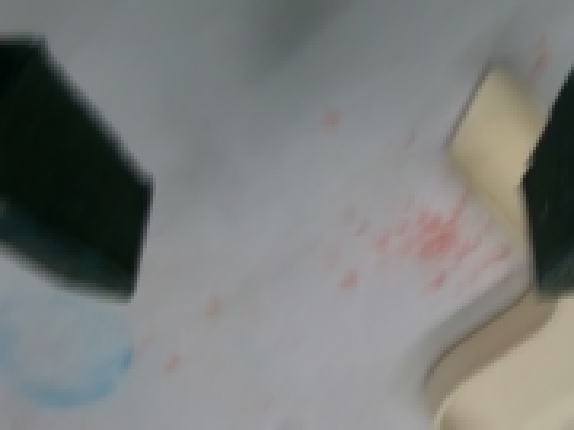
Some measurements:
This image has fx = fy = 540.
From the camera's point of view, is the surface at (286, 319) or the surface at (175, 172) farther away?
surface at (286, 319)
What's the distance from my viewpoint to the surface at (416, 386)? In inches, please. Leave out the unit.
8.5
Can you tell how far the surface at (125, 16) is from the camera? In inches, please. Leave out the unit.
5.3
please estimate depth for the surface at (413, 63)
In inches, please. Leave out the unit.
5.7
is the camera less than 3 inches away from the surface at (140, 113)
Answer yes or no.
No
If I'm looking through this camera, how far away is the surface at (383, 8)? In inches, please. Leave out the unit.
5.4
